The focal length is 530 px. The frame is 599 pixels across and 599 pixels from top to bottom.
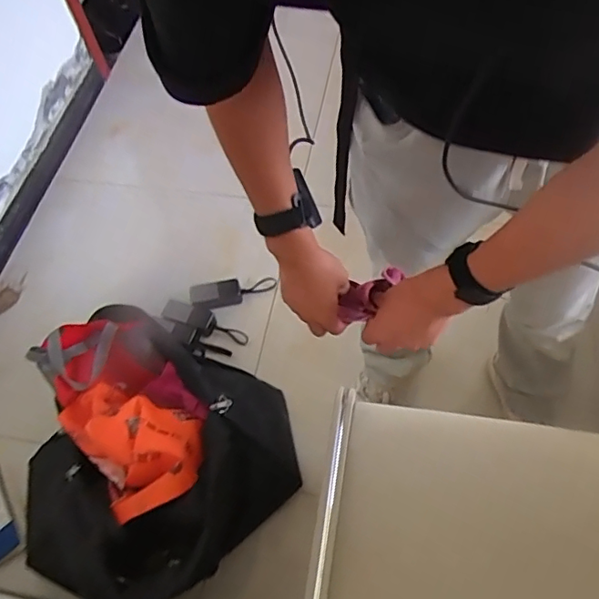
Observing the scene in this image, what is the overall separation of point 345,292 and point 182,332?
2.345 feet

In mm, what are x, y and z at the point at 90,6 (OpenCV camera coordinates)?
(-647, -906, 1645)

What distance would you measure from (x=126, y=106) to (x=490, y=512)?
4.936ft

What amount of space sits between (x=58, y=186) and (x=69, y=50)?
0.383 meters

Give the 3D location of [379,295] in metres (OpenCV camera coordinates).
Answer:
(0.093, -0.005, 0.619)

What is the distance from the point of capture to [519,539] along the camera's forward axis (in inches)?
29.68

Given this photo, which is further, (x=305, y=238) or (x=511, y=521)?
(x=511, y=521)

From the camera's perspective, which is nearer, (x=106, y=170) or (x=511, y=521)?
(x=511, y=521)

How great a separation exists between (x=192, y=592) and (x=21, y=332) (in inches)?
31.13

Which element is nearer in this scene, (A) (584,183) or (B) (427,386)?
(A) (584,183)

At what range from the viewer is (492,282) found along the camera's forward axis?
466 millimetres

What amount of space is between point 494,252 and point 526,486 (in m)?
0.467

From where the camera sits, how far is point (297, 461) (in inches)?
45.20

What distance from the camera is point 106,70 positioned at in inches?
66.39

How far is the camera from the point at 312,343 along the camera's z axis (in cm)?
127.5

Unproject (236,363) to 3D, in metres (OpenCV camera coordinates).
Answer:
(-0.151, 0.154, 1.272)

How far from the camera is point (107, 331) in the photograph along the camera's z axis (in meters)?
0.983

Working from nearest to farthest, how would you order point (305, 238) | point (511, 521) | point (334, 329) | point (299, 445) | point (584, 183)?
point (584, 183)
point (305, 238)
point (334, 329)
point (511, 521)
point (299, 445)

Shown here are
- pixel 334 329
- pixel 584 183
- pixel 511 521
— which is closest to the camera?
pixel 584 183

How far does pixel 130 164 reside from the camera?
5.460 feet

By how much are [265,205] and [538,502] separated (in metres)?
0.586

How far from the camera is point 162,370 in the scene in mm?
1081

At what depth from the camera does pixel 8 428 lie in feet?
4.634
